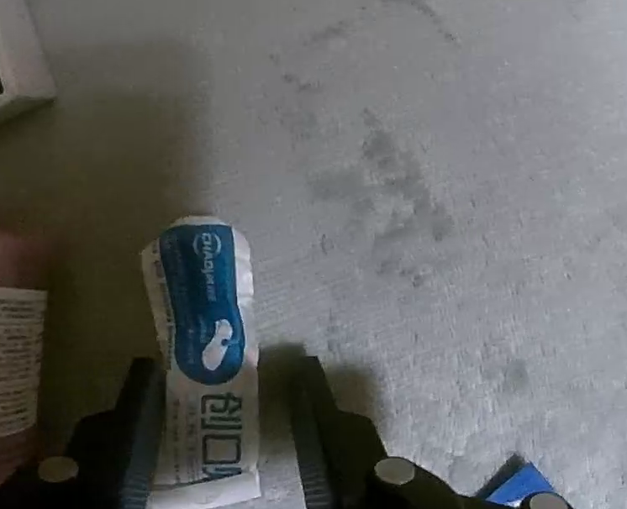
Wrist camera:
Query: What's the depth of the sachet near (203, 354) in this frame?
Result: Roughly 113 mm.
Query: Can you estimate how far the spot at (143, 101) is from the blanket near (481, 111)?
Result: Roughly 92 mm.
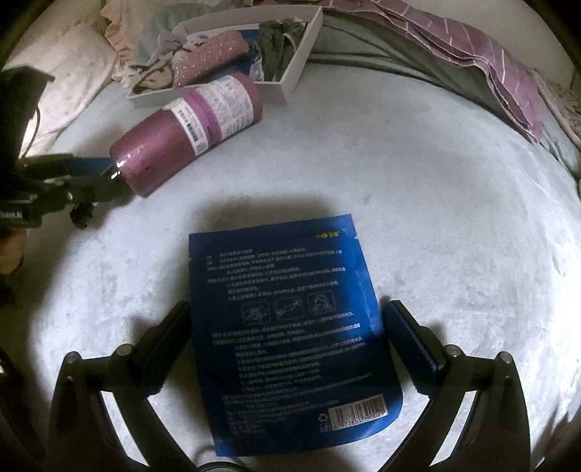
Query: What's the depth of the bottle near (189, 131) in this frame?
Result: Roughly 138 mm.
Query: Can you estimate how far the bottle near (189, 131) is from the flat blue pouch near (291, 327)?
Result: Roughly 146 mm.
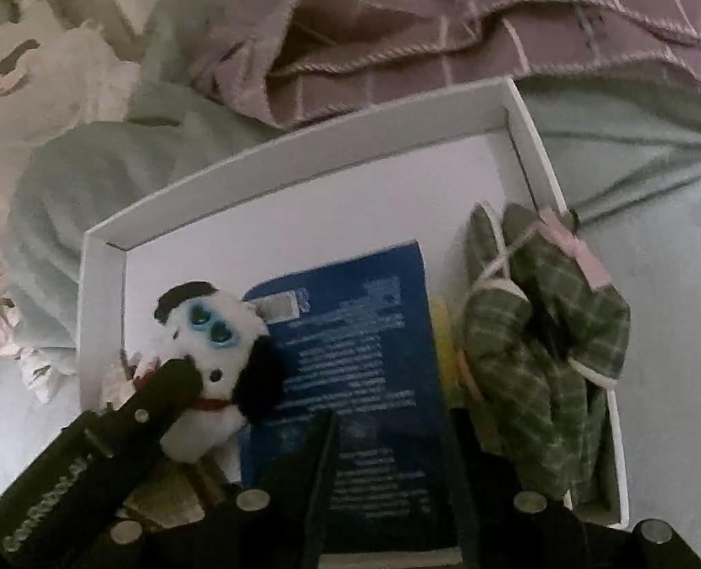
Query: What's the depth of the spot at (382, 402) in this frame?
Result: Roughly 157 mm.
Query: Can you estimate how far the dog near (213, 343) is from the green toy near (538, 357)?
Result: Roughly 122 mm.
